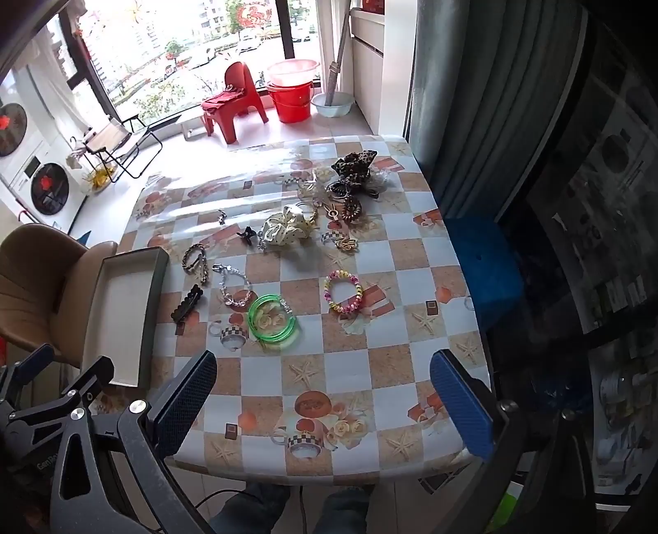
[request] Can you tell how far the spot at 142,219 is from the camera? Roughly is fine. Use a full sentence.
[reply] The spot at 142,219 is at a depth of 21 inches.
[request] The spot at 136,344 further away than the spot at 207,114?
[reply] no
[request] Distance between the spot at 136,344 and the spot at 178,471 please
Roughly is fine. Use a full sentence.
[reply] Taking depth into account, the spot at 136,344 and the spot at 178,471 are 31 inches apart.
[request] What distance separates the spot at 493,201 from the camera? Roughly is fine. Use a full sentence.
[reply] The image puts the spot at 493,201 at a depth of 24 inches.
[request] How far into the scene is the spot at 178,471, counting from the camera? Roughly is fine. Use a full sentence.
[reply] The spot at 178,471 sits 28 inches from the camera.
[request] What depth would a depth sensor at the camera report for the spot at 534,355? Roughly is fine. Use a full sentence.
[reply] The spot at 534,355 is at a depth of 22 inches.
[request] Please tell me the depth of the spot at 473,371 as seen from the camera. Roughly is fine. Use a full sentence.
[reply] Looking through the camera, the spot at 473,371 is about 13 inches away.
